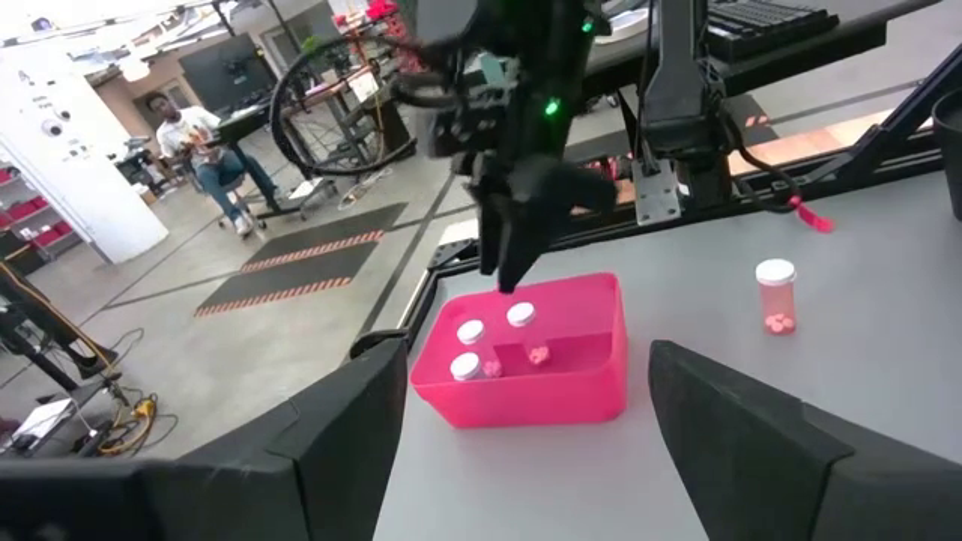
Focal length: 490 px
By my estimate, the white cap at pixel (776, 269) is 0.38m from the camera.
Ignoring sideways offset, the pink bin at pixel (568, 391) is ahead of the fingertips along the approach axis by 0.23m.
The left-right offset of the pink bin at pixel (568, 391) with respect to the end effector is 0.06m right.
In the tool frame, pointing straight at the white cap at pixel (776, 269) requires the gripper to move down.
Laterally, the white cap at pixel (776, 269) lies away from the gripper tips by 0.22m right.
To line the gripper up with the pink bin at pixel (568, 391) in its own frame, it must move 0.16m down.
